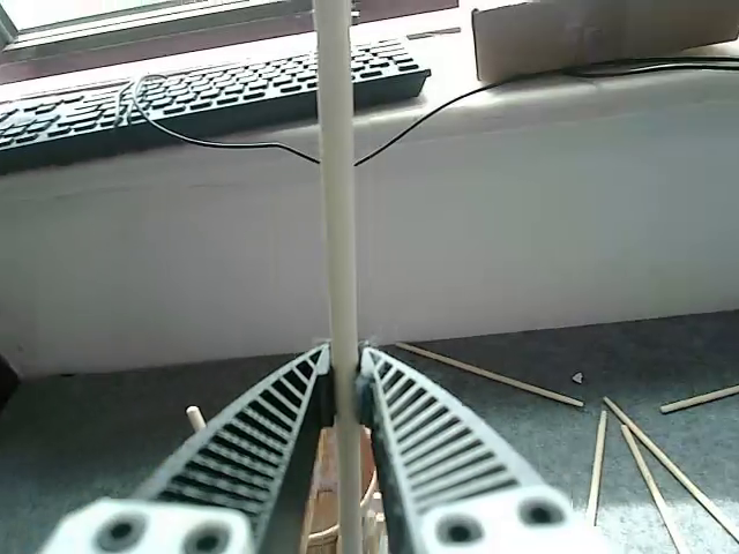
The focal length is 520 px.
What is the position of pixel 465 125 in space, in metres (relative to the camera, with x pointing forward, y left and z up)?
(0.386, -0.071, 0.112)

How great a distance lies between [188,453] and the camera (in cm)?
9.2

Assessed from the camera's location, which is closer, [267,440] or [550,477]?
[267,440]

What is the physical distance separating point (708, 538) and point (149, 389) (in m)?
0.53

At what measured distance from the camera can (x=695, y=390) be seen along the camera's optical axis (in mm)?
471

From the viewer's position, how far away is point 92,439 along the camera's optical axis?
0.54 meters

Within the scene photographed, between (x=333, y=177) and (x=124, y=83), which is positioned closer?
(x=333, y=177)

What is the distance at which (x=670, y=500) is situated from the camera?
401mm

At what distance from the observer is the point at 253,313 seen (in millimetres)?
549

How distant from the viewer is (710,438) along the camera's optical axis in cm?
43.4

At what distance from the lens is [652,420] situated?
1.492 ft

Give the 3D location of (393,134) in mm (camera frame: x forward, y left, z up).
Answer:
(385, -17, 105)

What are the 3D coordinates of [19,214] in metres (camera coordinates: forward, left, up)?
(0.467, 0.313, 0.056)

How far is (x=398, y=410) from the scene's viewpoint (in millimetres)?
107

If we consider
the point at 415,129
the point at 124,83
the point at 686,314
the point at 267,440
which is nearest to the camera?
the point at 267,440

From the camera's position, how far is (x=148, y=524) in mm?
73

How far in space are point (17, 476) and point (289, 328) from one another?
30.1 centimetres

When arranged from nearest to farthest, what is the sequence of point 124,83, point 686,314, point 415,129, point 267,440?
point 267,440
point 415,129
point 124,83
point 686,314

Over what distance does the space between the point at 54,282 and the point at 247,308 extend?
19.0cm

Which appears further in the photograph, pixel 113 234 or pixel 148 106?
pixel 113 234

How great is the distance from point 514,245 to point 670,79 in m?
0.18

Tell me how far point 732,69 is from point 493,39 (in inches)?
6.48

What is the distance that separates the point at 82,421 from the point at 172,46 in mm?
426
